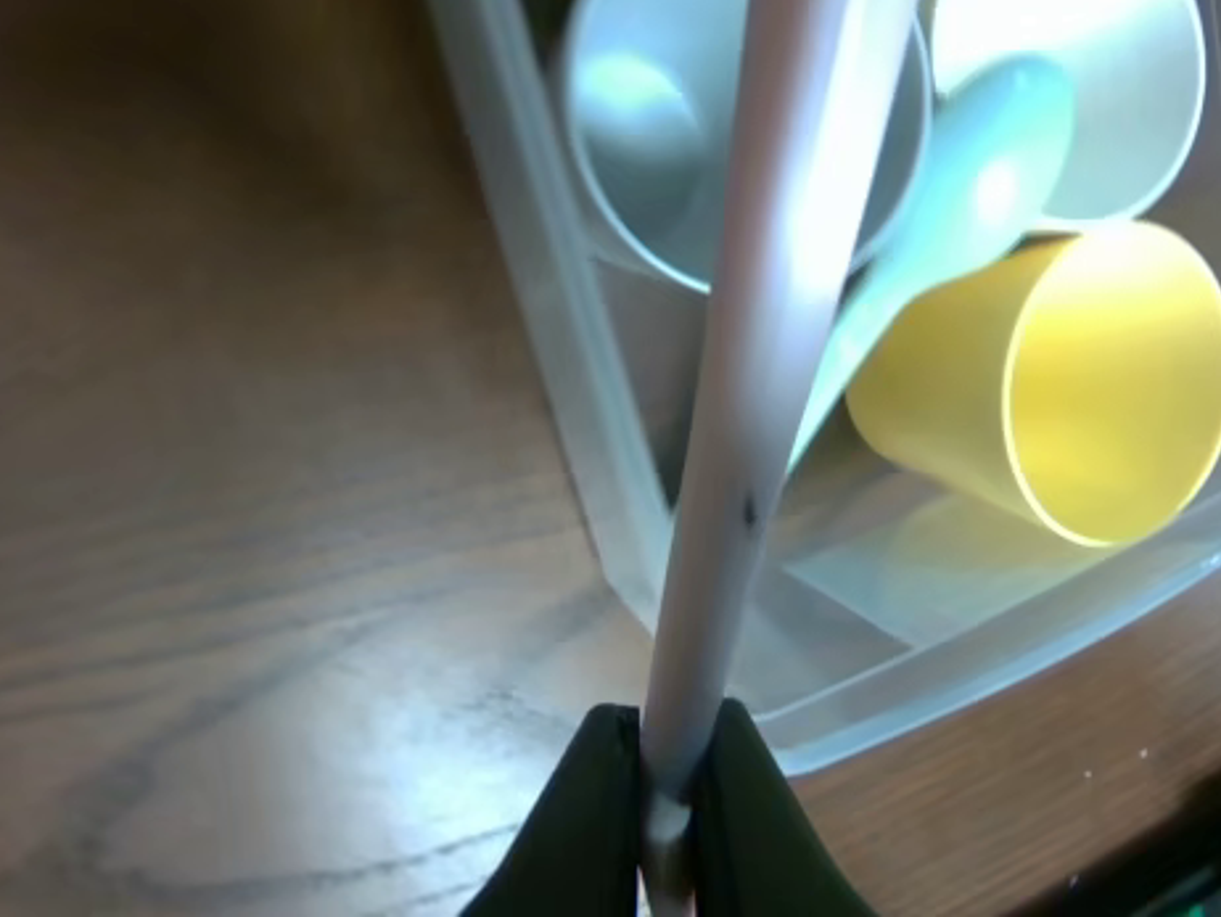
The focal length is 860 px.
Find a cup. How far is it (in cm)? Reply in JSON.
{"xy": [1047, 379], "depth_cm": 25.6}
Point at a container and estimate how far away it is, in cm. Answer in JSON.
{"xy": [923, 598], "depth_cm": 22.1}
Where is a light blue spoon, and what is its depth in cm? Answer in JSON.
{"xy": [1000, 138], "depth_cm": 17.8}
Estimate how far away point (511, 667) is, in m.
0.248
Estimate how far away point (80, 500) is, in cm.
20.5
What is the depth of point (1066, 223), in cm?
19.3
